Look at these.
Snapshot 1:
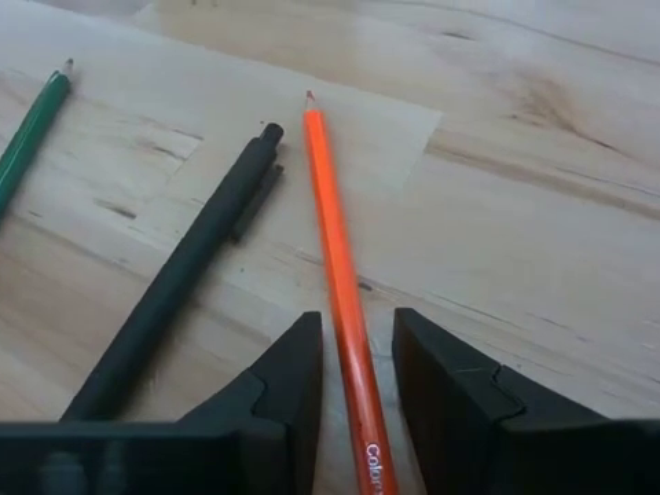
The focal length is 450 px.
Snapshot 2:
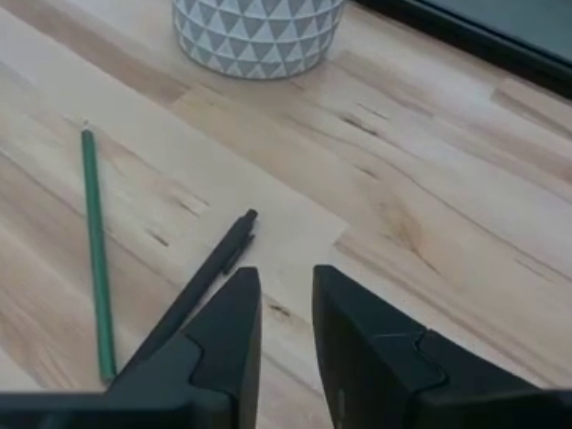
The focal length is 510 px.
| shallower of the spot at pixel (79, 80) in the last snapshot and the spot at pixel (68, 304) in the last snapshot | the spot at pixel (68, 304) in the last snapshot |
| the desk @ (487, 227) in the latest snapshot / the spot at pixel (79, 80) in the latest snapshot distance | 293 mm |
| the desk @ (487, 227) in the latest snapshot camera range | 328 mm |
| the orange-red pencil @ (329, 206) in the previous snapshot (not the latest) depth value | 131 mm |
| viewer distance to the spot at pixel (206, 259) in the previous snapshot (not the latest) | 123 mm |
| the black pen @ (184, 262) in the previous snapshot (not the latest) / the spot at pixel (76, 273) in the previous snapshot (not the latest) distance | 36 mm |
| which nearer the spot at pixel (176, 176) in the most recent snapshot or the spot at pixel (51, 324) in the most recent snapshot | the spot at pixel (51, 324) in the most recent snapshot |
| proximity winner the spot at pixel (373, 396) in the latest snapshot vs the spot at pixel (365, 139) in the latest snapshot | the spot at pixel (373, 396) in the latest snapshot |
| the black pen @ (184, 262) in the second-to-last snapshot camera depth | 120 mm |
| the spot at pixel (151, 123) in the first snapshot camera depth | 159 mm |
